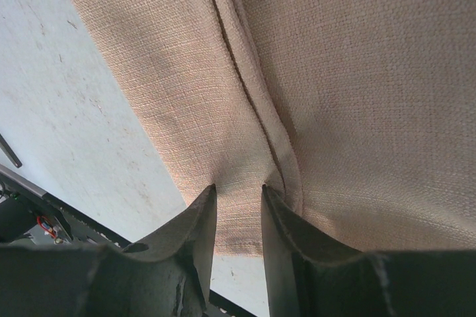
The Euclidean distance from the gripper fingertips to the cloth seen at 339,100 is 7.1 centimetres.
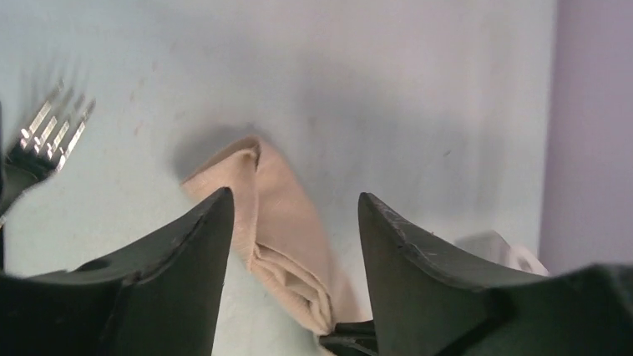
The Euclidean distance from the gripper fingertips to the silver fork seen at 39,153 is 16.5 centimetres.
